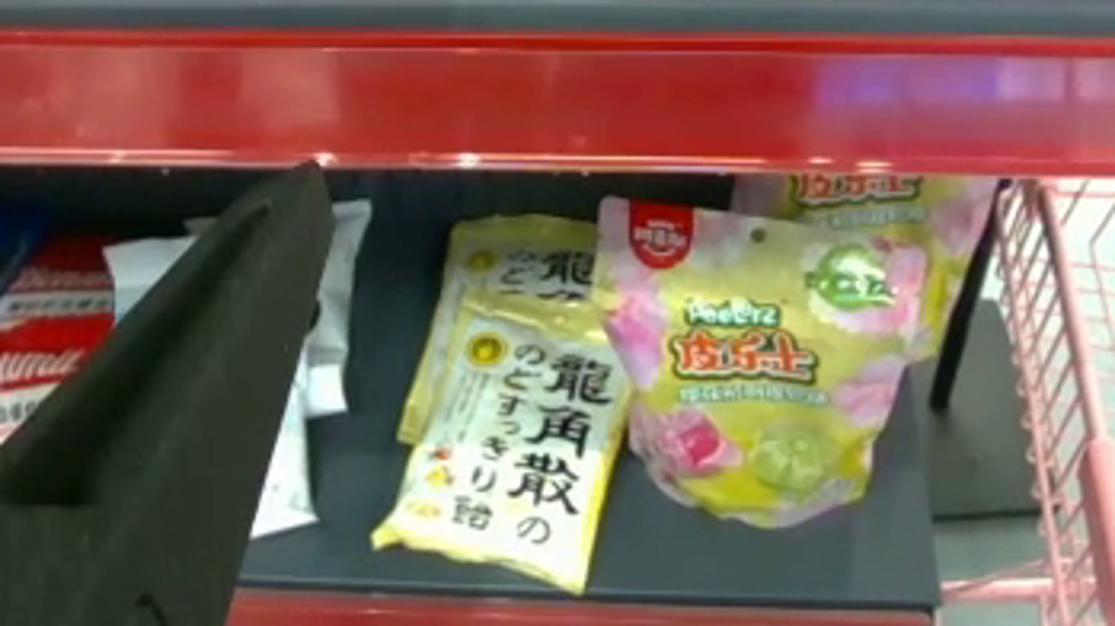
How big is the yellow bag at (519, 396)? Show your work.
Actual span ≈ 17.3 cm
Edge pixels: (479, 559), (543, 302)
Span in the image = √((543 - 479)² + (559 - 302)²) = 265 px
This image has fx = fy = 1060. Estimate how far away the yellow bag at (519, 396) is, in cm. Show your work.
Depth = focal length × actual span / span in the image = 1060 × 17.3 / 265 = 69.2 cm
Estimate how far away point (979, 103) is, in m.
0.294
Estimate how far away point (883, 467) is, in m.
0.659
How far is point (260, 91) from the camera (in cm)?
30.5
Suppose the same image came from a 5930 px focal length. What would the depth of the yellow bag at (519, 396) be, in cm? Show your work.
Depth = focal length × actual span / span in the image = 5930 × 17.3 / 265 = 387.1 cm
